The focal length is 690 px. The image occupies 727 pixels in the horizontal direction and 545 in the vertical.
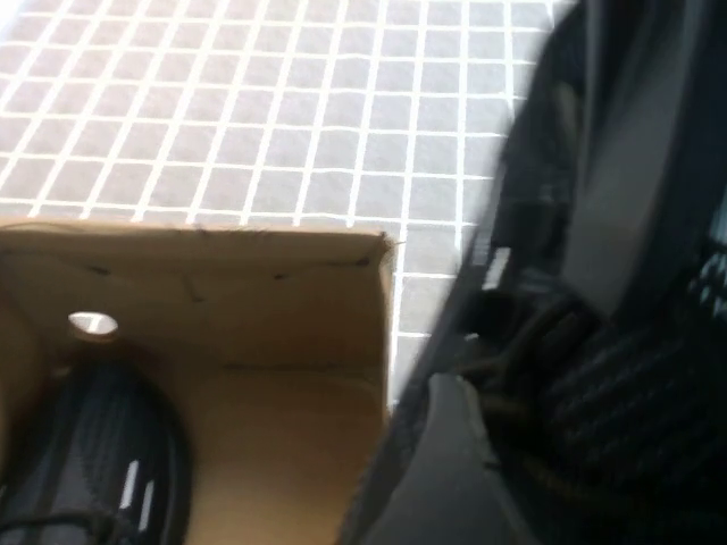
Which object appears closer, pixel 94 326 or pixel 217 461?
pixel 217 461

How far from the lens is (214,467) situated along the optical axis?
38.3 centimetres

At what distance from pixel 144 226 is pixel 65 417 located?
4.44 inches

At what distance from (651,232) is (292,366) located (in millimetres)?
333

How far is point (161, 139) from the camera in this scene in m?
0.557

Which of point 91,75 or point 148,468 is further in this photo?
point 91,75

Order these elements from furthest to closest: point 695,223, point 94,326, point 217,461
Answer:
point 94,326, point 217,461, point 695,223

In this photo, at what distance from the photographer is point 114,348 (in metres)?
0.415

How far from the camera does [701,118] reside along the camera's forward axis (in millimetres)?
97

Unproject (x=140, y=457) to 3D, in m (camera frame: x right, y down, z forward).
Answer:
(-0.109, 0.084, 0.345)

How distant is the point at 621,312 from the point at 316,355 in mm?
312

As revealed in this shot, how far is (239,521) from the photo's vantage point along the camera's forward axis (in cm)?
36.4

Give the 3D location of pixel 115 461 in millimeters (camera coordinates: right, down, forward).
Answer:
(-118, 84, 336)

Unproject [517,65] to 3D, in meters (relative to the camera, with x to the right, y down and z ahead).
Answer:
(0.134, -0.190, 0.590)

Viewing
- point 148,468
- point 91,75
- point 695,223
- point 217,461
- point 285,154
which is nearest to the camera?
point 695,223

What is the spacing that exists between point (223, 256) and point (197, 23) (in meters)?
0.403

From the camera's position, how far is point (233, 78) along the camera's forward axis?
598 millimetres

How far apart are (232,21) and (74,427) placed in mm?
439

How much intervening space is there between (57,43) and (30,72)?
0.140ft

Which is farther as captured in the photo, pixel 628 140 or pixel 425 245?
pixel 425 245

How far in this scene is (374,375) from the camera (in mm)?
409

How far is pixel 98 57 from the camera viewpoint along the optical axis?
62.4 centimetres

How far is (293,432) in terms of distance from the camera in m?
0.394
